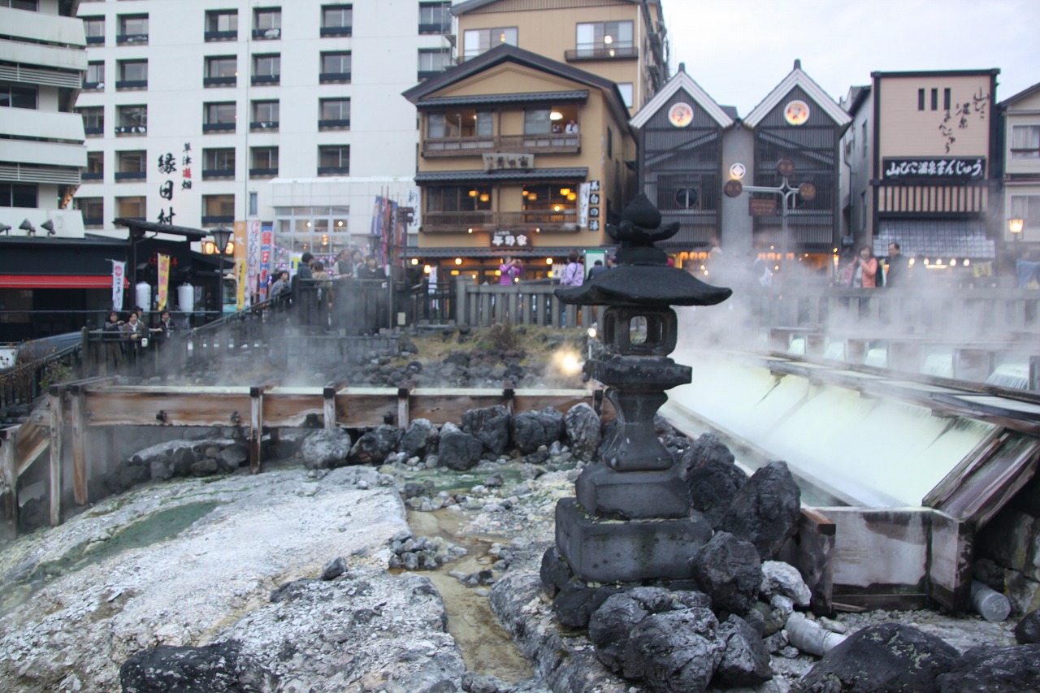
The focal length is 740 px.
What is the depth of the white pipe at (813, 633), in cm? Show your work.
Edges: (789, 616), (841, 642)
Real span: about 35.4 cm
Span in the image = sqrt((841 - 789)^2 + (642 - 616)^2) = 58 px
Depth = focal length * real span / span in the image = 740 * 35.4 / 58 = 451.7 cm
